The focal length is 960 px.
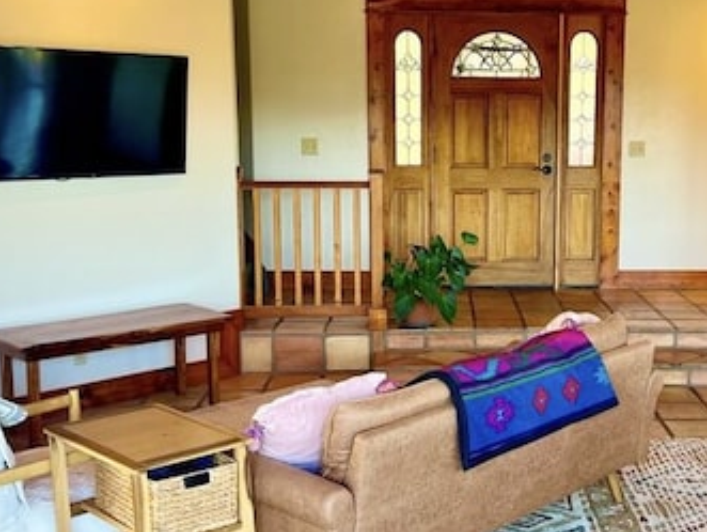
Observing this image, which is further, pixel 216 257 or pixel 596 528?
pixel 216 257

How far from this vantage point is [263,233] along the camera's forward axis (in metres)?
7.35

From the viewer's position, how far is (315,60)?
23.5 feet

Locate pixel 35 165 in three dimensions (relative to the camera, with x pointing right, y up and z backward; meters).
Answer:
(-1.59, 0.51, -5.05)

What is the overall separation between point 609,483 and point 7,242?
3.23 meters

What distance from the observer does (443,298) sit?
6.20 meters

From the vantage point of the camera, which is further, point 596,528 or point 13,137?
point 13,137

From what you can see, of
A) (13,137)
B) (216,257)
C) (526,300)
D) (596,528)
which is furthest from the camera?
(526,300)

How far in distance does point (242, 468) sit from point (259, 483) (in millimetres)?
145

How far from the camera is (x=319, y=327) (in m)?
6.16

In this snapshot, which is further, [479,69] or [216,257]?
[479,69]

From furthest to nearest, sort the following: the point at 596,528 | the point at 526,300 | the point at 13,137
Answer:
the point at 526,300 > the point at 13,137 > the point at 596,528

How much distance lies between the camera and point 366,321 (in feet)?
20.6

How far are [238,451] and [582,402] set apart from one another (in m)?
1.28

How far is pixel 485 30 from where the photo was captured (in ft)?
23.5

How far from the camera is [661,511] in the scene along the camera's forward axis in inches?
148

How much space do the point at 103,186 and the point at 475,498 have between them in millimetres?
3184

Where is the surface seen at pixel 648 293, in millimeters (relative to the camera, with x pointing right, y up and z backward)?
(2228, -211, -7091)

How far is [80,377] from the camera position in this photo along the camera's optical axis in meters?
5.45

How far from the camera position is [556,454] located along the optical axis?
335 cm

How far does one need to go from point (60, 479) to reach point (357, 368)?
10.7ft

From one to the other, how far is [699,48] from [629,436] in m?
4.36

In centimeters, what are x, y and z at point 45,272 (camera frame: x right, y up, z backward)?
(-161, -3, -530)
